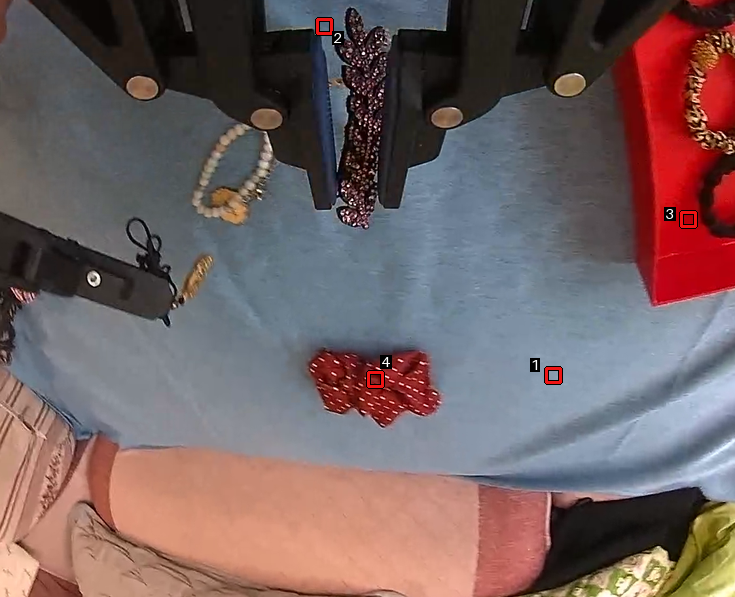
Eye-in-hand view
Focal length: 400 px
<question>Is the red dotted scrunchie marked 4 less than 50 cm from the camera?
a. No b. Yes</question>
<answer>b</answer>
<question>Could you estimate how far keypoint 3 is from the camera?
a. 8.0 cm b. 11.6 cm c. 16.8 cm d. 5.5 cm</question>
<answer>c</answer>
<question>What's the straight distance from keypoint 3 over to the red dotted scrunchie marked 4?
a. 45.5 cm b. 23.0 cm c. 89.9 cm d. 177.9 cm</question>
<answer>b</answer>
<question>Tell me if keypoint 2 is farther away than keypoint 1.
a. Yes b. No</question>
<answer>b</answer>
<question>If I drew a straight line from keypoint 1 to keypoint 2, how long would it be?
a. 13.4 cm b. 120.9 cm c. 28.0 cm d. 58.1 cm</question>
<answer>c</answer>
